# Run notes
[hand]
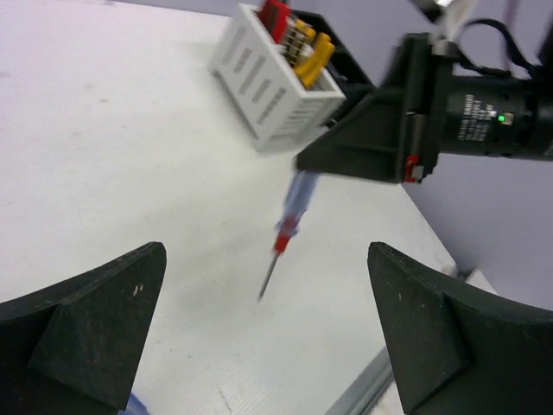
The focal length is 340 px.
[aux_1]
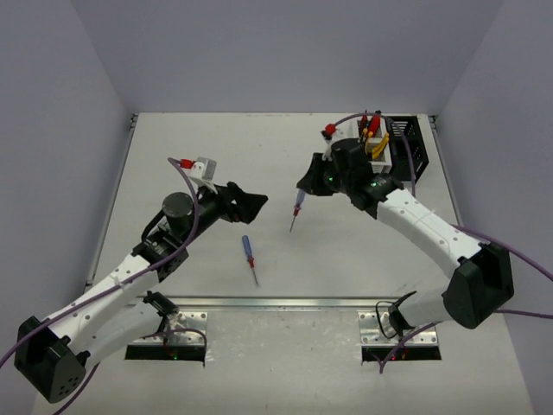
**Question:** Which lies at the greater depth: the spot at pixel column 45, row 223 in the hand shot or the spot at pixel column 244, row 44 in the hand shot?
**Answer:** spot at pixel column 244, row 44 in the hand shot

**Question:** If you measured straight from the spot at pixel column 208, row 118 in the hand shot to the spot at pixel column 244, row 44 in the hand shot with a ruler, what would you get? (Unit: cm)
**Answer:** 12.7

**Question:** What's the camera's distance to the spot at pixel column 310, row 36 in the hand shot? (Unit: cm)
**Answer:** 48.4

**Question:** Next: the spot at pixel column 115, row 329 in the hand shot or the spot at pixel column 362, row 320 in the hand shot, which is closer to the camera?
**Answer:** spot at pixel column 115, row 329 in the hand shot

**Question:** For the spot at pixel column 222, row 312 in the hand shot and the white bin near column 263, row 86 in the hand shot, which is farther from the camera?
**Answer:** white bin near column 263, row 86 in the hand shot

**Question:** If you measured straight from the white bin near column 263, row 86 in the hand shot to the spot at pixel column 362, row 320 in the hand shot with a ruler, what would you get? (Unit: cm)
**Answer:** 38.1

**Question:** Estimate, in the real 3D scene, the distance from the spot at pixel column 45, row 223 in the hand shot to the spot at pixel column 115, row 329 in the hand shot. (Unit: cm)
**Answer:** 29.8

